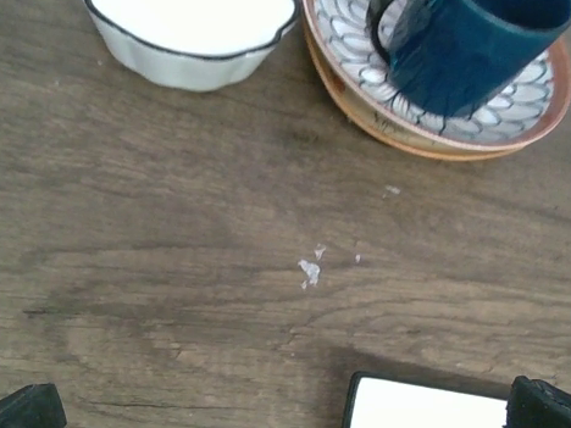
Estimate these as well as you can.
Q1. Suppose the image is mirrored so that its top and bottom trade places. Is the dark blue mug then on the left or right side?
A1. right

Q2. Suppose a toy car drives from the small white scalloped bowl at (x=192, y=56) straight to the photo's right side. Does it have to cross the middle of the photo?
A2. yes

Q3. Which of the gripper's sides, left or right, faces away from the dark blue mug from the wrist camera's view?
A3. left

